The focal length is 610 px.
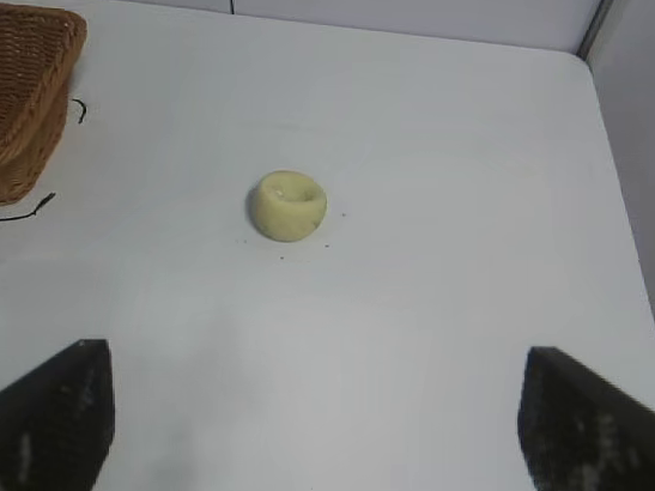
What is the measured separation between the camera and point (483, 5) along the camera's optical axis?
622mm

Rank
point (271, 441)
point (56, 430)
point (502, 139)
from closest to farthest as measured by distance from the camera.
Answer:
point (56, 430), point (271, 441), point (502, 139)

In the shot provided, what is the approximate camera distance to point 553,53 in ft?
2.098

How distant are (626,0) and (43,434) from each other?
62.2 centimetres

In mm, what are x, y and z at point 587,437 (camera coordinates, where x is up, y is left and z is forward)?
(-30, -40, 97)

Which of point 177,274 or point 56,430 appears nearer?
point 56,430

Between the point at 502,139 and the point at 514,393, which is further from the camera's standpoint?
the point at 502,139

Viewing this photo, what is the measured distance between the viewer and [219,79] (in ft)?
1.929

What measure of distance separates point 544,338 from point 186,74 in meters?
0.400

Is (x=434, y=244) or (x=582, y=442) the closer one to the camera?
(x=582, y=442)

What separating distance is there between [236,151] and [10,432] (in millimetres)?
463

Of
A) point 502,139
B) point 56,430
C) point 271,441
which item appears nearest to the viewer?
point 56,430

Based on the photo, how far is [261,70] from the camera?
601 millimetres

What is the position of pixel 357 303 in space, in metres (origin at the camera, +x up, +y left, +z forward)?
(-0.042, -0.021, 0.443)

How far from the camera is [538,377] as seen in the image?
113 millimetres

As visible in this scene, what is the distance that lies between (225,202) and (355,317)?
0.146 metres

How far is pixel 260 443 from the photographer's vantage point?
1.242ft

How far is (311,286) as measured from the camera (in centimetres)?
45.0

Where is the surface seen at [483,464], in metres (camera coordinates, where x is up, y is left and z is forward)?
(-0.132, -0.094, 0.381)

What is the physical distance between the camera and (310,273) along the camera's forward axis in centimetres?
45.7

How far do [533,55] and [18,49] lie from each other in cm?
48.7

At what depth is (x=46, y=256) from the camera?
1.470ft

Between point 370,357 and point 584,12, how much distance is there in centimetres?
43.1
